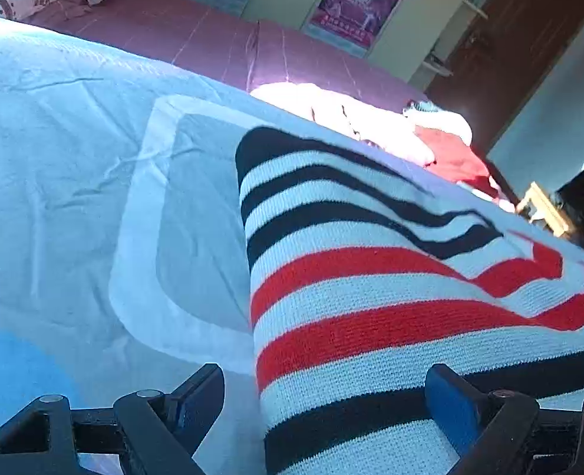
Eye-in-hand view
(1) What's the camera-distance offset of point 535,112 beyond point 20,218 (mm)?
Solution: 2987
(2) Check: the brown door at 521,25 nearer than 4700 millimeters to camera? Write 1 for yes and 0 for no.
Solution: 1
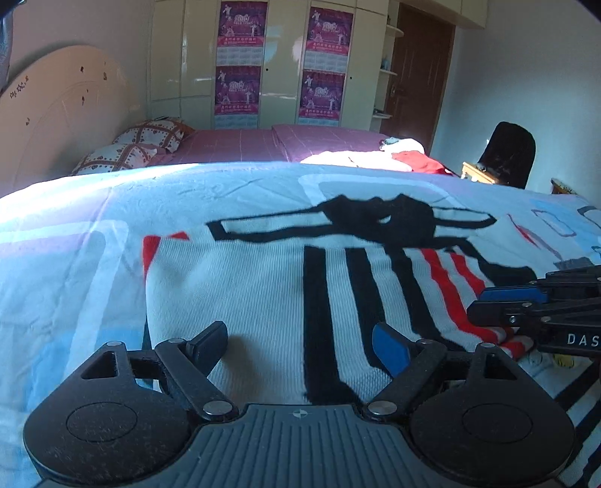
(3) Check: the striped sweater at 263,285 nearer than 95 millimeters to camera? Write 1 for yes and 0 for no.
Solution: 0
